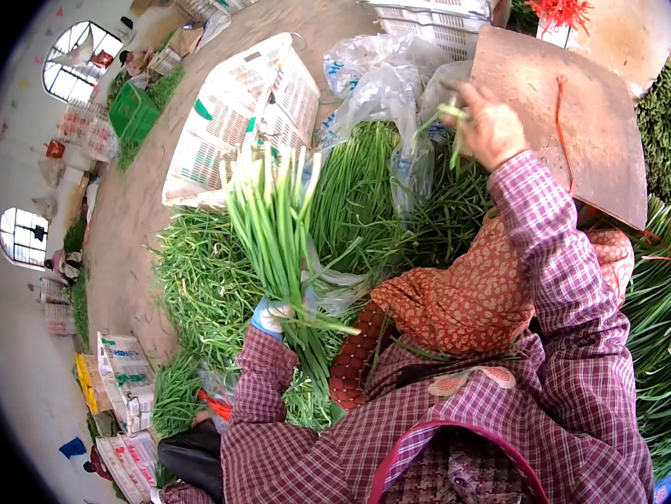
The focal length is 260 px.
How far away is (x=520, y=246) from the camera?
0.259 metres

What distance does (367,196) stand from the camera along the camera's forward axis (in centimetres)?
71.6

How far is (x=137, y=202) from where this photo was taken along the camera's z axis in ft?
4.194

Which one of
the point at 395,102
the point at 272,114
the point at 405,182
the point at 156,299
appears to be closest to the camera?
the point at 395,102

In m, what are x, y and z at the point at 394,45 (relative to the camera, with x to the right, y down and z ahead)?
(0.166, -0.650, 0.600)

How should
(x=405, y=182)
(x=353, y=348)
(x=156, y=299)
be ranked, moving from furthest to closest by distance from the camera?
(x=156, y=299) → (x=405, y=182) → (x=353, y=348)

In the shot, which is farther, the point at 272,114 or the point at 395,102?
the point at 272,114

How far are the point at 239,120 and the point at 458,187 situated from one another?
96.0 centimetres

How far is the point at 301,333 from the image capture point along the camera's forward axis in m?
0.381

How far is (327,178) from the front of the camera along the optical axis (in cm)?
75.9

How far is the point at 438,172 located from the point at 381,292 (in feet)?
1.469

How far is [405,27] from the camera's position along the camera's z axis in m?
0.652

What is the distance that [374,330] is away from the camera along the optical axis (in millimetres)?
475

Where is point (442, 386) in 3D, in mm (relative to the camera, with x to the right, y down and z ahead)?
(119, 156, 248)

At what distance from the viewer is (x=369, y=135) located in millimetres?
728

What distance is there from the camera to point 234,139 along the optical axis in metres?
0.992

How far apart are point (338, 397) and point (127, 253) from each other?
152.8cm

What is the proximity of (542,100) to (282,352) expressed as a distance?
0.657 metres

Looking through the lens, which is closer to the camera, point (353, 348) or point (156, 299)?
point (353, 348)

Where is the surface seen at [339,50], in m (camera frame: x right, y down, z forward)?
(-0.007, -0.731, 0.730)

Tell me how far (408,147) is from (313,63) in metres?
0.911

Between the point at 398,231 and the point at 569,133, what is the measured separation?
45.0 centimetres

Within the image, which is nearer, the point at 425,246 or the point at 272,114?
the point at 425,246
